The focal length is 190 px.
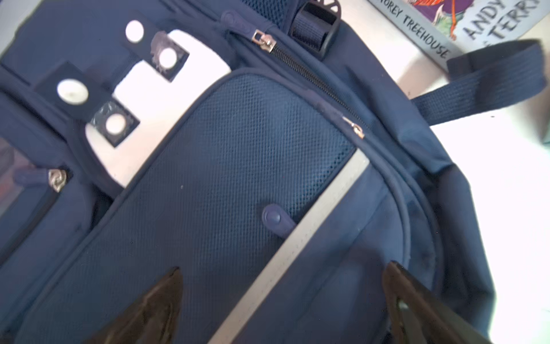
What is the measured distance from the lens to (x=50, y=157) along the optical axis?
129 mm

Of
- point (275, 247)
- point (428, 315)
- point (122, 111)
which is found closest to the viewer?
point (428, 315)

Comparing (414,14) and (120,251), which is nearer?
(120,251)

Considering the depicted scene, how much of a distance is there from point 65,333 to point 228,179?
133mm

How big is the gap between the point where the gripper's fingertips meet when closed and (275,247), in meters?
0.016

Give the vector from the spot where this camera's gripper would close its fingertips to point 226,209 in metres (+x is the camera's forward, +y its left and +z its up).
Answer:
(0.018, 0.029, 0.029)

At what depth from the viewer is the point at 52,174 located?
0.413 ft

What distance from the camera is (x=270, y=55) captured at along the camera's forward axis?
0.140 meters

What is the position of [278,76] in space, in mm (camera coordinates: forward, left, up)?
(117, -2, 53)

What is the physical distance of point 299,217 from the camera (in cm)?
10.8

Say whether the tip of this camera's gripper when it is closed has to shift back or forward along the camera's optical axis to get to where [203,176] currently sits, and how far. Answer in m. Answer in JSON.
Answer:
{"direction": "forward", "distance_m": 0.022}

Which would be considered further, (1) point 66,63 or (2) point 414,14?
(2) point 414,14

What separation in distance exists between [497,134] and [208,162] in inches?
8.31

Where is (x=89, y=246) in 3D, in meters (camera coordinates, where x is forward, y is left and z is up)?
(0.118, 0.115, -0.045)

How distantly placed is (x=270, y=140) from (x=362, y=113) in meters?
0.068

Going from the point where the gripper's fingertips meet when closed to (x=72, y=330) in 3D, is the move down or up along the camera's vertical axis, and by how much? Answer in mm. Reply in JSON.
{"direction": "down", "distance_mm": 41}

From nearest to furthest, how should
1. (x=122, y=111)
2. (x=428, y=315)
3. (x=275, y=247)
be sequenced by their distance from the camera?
(x=428, y=315), (x=275, y=247), (x=122, y=111)

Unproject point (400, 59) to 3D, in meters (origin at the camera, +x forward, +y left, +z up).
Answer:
(0.158, -0.103, 0.085)

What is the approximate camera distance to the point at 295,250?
0.345 feet

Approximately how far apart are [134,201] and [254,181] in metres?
0.077

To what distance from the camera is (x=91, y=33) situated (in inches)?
5.60

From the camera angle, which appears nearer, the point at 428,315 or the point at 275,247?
the point at 428,315

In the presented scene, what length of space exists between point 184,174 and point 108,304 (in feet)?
0.283

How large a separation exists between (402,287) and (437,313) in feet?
0.050

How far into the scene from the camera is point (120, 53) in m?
0.139

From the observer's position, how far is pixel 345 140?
0.357 feet

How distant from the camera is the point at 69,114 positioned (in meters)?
0.125
